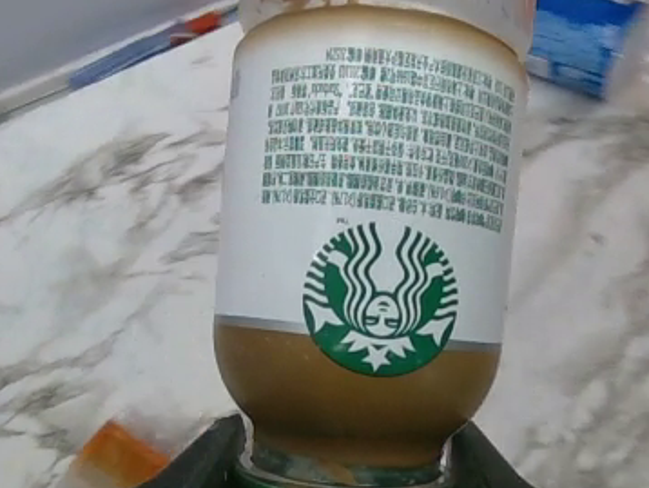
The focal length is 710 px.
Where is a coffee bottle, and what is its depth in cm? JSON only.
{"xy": [387, 11], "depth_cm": 10.6}
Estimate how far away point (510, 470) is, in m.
0.113
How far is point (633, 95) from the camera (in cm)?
48.0
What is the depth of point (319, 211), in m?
0.107
